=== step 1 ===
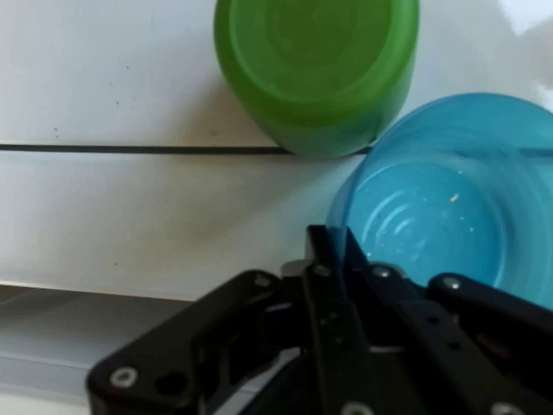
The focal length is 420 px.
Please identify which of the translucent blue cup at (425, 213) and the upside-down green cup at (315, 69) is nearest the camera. the upside-down green cup
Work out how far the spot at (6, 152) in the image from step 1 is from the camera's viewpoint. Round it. ~25 centimetres
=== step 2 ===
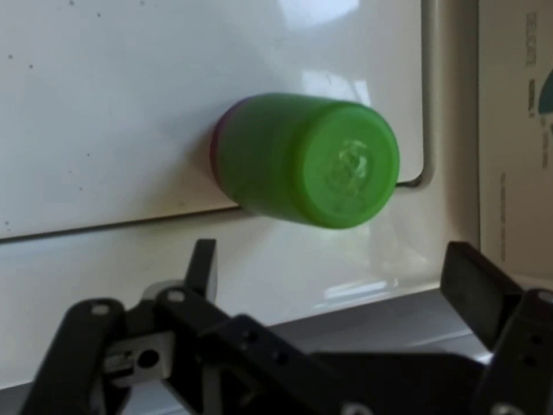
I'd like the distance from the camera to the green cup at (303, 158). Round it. ~17 centimetres
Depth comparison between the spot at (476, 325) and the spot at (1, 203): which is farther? the spot at (1, 203)
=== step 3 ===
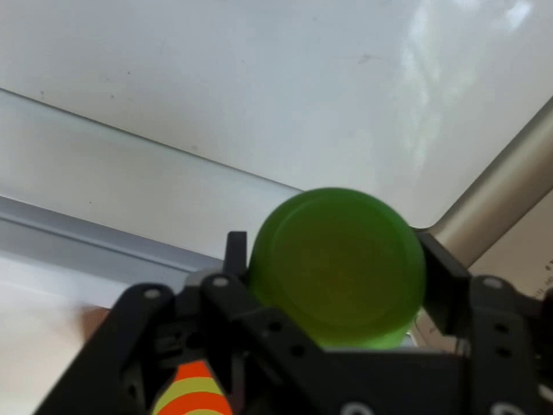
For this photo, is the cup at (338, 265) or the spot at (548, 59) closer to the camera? the cup at (338, 265)
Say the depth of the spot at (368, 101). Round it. ~25 centimetres
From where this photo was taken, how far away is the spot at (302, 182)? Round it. ~29 centimetres
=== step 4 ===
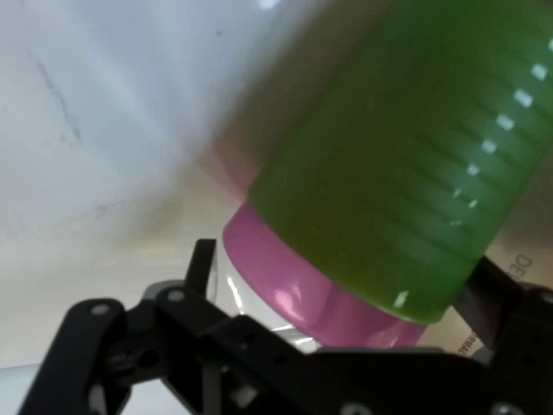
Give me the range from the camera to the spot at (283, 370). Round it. ~8 centimetres
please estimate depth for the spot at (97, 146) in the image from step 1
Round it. ~24 centimetres
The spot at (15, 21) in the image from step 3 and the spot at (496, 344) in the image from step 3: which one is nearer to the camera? the spot at (496, 344) in the image from step 3
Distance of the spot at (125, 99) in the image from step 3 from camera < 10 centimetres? no
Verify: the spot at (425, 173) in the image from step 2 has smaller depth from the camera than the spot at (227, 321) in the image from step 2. no
